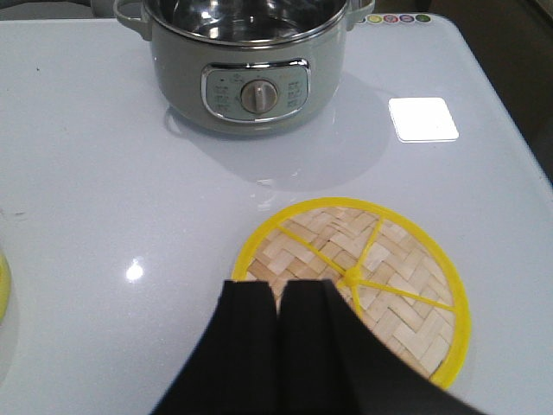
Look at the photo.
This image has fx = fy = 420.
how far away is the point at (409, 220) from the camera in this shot That's 17.9 in.
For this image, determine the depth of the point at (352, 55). Roughly 26.4 in.
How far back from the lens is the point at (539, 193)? Roughly 20.0 in.
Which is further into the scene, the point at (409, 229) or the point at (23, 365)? the point at (409, 229)
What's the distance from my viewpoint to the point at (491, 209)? I'd say 19.3 in.
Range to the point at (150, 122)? 22.2 in.
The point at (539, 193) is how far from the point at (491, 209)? That's roughly 2.8 in.
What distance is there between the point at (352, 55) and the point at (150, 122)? Approximately 13.0 in.
